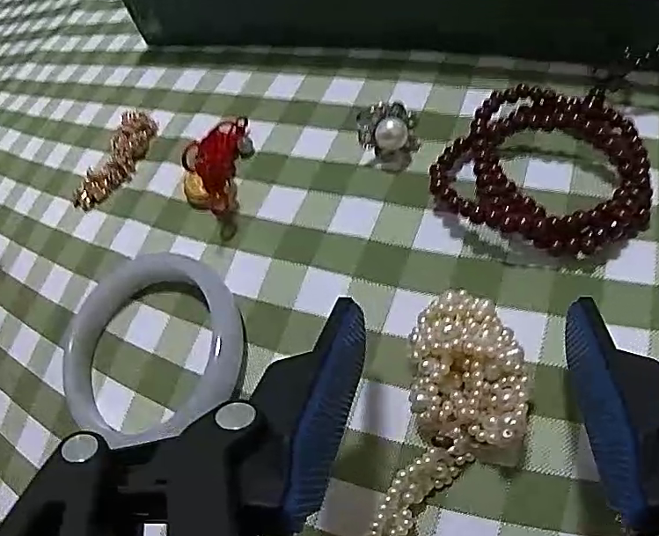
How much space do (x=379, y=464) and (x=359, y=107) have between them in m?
0.13

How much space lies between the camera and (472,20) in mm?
184

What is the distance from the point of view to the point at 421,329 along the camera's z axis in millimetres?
129

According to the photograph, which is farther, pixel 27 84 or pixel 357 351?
pixel 27 84

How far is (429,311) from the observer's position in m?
0.13

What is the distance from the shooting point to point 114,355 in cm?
17.6

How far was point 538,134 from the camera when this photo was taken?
0.17 meters

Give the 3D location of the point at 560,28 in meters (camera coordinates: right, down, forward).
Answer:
(0.082, -0.087, 0.171)

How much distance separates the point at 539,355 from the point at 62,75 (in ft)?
1.02

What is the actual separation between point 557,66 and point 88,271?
0.20 meters

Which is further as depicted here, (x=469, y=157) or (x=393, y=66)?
(x=393, y=66)

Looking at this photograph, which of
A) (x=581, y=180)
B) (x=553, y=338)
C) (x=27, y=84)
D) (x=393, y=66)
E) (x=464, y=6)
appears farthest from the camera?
(x=27, y=84)

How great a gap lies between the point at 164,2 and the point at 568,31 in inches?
7.52

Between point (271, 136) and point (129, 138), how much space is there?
0.225 ft

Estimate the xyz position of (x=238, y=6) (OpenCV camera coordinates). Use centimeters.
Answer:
(-4.6, -11.4, 22.4)

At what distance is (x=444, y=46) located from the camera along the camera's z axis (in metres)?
0.20

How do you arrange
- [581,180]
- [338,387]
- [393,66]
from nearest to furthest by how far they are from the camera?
[338,387] → [581,180] → [393,66]

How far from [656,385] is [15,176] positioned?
11.55 inches

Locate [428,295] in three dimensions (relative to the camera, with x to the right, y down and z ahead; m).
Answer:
(0.028, 0.008, 0.153)

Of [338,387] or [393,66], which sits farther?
[393,66]

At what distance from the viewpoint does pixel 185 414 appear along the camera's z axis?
0.488ft

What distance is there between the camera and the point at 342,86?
0.21 m

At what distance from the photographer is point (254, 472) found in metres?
0.08
